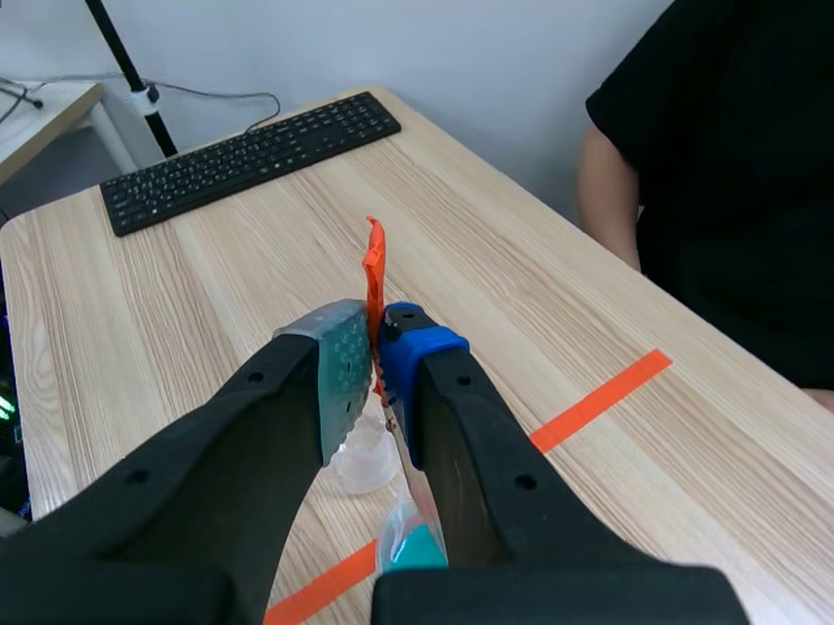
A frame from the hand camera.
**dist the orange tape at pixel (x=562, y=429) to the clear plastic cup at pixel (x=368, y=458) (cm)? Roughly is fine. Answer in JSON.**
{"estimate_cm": 17}

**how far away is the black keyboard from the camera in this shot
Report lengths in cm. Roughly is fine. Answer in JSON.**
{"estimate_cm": 68}

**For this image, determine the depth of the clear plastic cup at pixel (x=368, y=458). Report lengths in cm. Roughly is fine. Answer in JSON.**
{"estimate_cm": 43}

